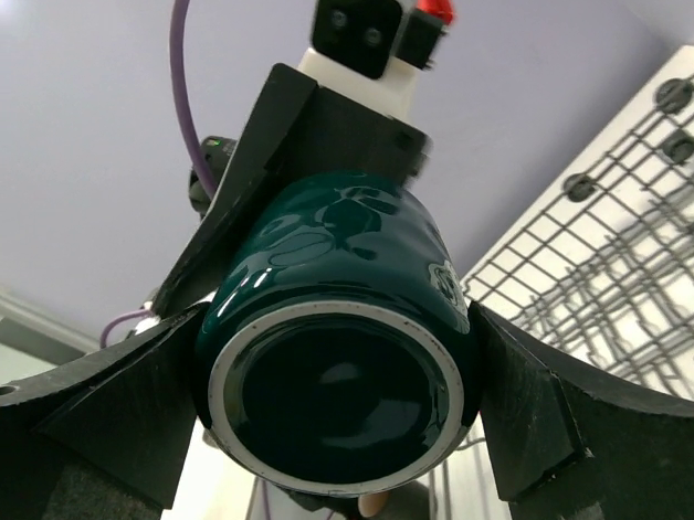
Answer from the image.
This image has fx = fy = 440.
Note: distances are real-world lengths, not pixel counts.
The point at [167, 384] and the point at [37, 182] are 846 mm apart.
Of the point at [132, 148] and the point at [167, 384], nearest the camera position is the point at [167, 384].
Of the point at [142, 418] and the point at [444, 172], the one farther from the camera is the point at [444, 172].
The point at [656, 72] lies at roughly 624 mm from the camera.
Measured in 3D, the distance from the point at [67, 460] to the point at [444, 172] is 703 mm.
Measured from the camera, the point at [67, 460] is 72 mm away.
